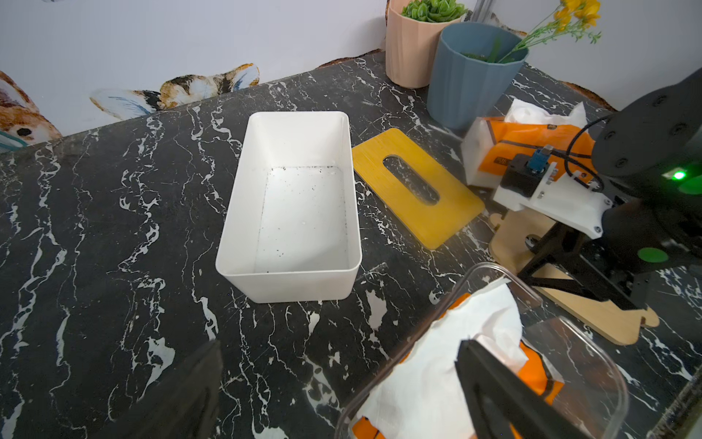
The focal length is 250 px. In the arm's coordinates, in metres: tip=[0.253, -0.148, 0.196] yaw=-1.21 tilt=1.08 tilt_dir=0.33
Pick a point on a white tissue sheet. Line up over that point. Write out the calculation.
White tissue sheet: at (415, 404)
Spot straight below the gripper: (334, 380)
Gap right in the picture ≈ 0.051 m
Gap up in the picture ≈ -0.017 m
Picture right, in the arm's axes = (cos(yaw), sin(yaw)) = (cos(-1.21), sin(-1.21)) = (0.353, -0.936)
Picture up, in the arm's axes = (-sin(yaw), cos(yaw)) = (0.936, 0.353)
Move = gap right × picture right + gap up × picture up = 0.051 × (0.353, -0.936) + (-0.017) × (0.936, 0.353) = (0.002, -0.054) m
Target = tip + move = (0.253, -0.148) + (0.002, -0.054) = (0.255, -0.202) m
Length of the move = √(0.002² + (-0.054)²) = 0.054 m
Already lined up (within 0.02 m)? 0.054 ≥ 0.02, so no
